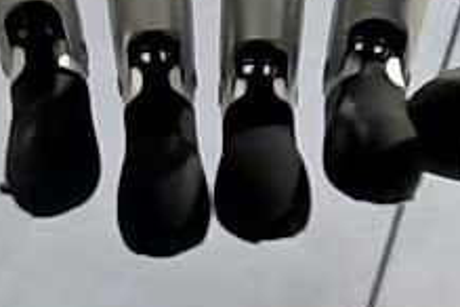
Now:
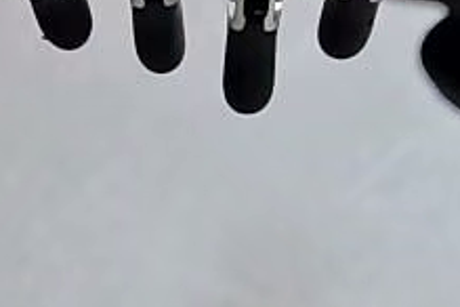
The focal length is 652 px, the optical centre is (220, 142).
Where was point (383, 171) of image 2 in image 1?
hidden
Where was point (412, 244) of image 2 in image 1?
hidden
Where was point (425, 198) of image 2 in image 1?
hidden
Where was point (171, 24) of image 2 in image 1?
moved
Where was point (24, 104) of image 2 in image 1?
out of view
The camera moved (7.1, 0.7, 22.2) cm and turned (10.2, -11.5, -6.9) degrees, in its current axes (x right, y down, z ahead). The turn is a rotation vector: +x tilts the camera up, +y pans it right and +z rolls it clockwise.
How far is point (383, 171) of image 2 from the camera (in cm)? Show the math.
Match in image 1: hidden, so can't triangulate
Depth by eye ~ 49.8 cm
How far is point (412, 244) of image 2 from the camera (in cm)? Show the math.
Match in image 1: hidden, so can't triangulate
Depth by eye ~ 47.2 cm
